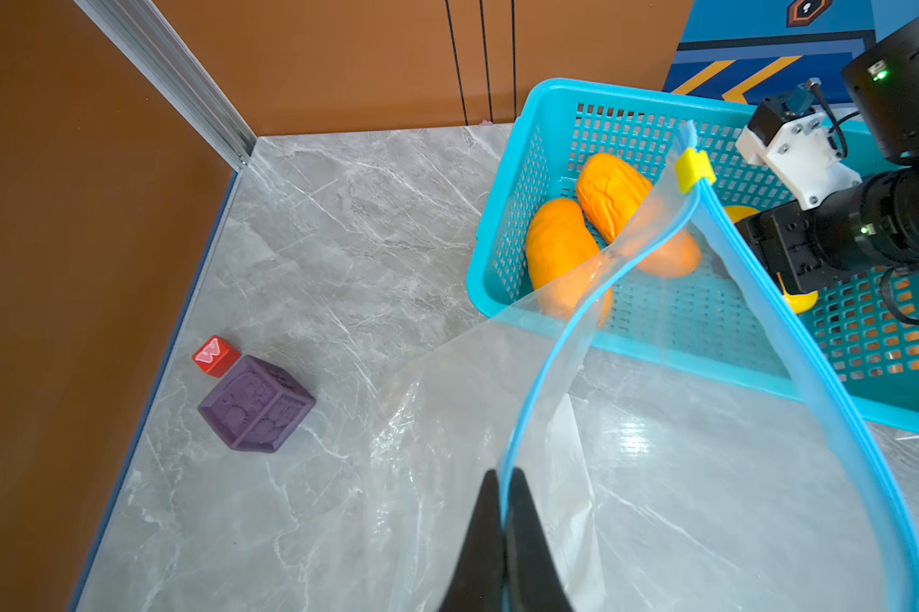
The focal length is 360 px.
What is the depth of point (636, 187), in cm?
37.3
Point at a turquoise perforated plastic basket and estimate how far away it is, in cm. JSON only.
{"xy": [903, 368], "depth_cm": 26.7}
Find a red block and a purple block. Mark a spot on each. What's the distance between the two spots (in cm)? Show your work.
Red block: at (217, 354), depth ≈ 36.5 cm
Purple block: at (256, 404), depth ≈ 30.6 cm
Offset across the image ≈ 8.5 cm
Depth offset = 36.5 − 30.6 = 5.9 cm
Straight-line distance = √(offset across the image² + depth offset²) = √(8.5² + 5.9²) = 10.3 cm
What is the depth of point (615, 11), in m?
0.413
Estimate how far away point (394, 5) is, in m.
0.400
